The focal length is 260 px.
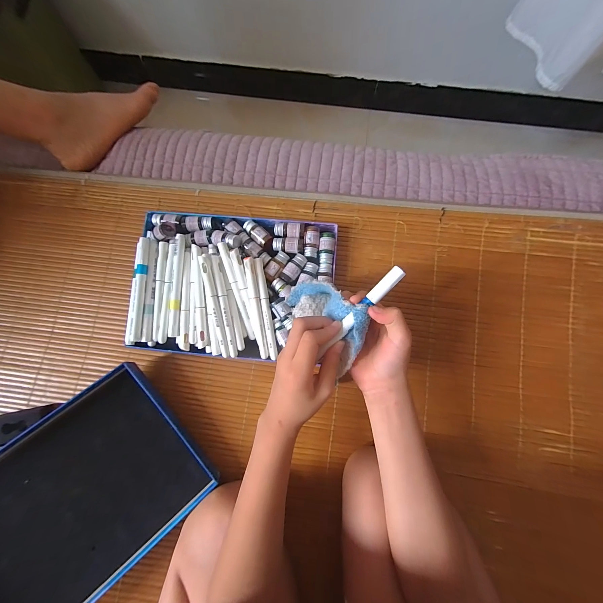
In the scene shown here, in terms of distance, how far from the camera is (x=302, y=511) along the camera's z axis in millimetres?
330

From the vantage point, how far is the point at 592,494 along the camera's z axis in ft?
1.037

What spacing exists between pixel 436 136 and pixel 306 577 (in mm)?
1222

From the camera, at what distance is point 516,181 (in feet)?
1.217

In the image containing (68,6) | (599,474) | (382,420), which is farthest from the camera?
(68,6)

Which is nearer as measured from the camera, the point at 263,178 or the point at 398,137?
the point at 263,178

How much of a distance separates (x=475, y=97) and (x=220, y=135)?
0.903m

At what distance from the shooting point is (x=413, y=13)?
716 mm

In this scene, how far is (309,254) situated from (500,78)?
0.955 meters

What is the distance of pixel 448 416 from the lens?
0.337 m

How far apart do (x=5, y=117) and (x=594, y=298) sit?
82.3 cm

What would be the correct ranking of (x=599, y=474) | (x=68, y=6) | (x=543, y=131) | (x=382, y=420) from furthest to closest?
1. (x=543, y=131)
2. (x=68, y=6)
3. (x=599, y=474)
4. (x=382, y=420)

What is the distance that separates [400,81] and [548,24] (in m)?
0.441

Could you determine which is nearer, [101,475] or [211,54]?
[101,475]

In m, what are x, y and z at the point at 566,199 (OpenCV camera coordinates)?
(0.371, -0.143, 0.362)

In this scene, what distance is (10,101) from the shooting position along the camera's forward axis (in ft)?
1.082

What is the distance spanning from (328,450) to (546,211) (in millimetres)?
445

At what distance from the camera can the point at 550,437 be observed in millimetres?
330

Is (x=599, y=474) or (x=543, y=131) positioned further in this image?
(x=543, y=131)

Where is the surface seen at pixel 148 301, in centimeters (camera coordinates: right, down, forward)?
(-20.7, 0.0, 34.9)

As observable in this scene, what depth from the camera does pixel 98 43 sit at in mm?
799

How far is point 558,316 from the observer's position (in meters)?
0.349

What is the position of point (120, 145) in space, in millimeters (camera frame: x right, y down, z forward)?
(-290, -250, 415)
